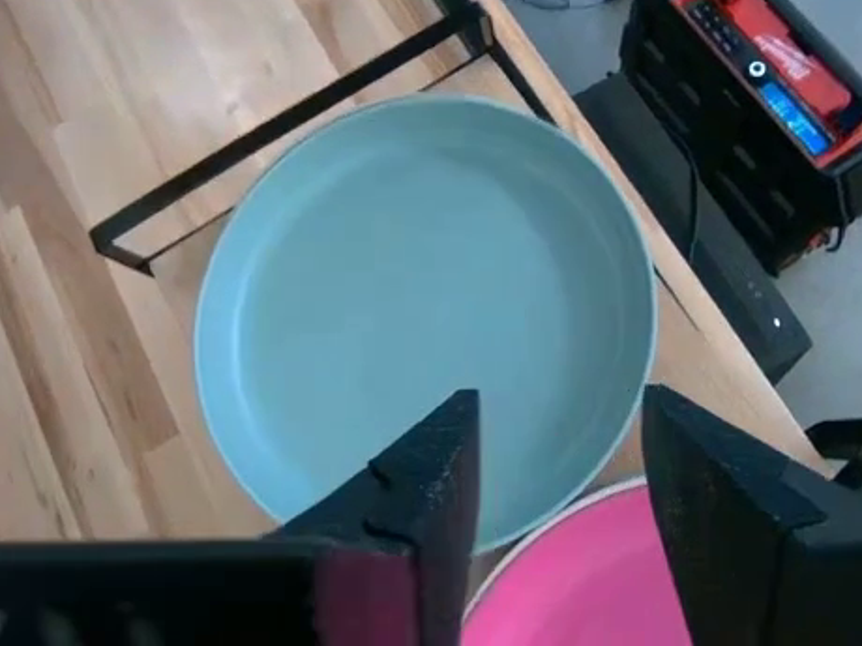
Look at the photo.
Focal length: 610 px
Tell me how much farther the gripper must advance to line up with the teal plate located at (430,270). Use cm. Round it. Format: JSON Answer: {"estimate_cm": 16}
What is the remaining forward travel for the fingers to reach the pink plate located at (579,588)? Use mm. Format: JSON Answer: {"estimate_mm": 79}
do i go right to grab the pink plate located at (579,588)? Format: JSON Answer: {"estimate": true}
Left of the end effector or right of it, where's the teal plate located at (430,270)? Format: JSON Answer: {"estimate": "left"}
